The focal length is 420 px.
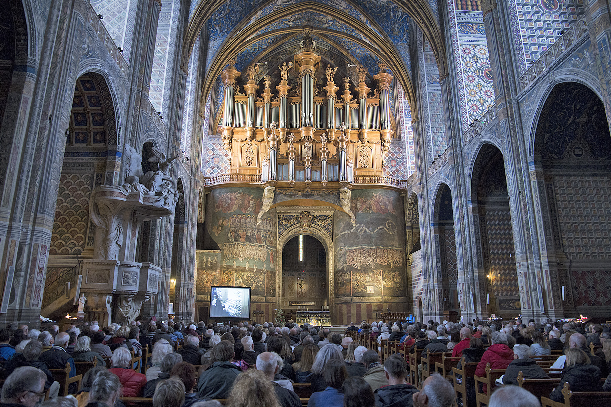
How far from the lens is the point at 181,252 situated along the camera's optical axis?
2000 centimetres

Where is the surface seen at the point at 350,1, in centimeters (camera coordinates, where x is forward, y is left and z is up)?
(2400, -256, 1151)

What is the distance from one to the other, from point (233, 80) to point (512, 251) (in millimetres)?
19106

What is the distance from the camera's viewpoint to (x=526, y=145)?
12.8 metres

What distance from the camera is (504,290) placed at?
54.0 feet

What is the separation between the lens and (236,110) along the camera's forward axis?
2634 centimetres

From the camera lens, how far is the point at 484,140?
594 inches

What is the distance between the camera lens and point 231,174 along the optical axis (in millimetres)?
24734

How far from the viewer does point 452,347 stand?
745 cm

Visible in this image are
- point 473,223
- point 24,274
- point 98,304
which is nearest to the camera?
point 24,274

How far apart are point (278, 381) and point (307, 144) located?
22.2 m

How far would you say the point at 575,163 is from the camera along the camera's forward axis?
13.1m

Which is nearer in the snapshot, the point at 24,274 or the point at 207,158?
the point at 24,274

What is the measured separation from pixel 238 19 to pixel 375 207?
1333 cm

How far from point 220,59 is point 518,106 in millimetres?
16566

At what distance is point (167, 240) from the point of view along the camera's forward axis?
16062mm

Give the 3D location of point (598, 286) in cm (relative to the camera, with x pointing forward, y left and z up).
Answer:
(1226, -853, -242)

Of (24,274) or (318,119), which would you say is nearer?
(24,274)

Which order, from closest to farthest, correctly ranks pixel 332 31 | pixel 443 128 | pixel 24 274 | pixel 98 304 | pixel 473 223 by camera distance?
pixel 24 274 → pixel 98 304 → pixel 473 223 → pixel 443 128 → pixel 332 31

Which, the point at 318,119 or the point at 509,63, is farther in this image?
the point at 318,119

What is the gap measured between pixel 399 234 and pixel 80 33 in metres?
19.7

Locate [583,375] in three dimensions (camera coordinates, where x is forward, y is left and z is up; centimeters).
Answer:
(385, -254, -157)

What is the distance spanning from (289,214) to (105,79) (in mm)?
15816
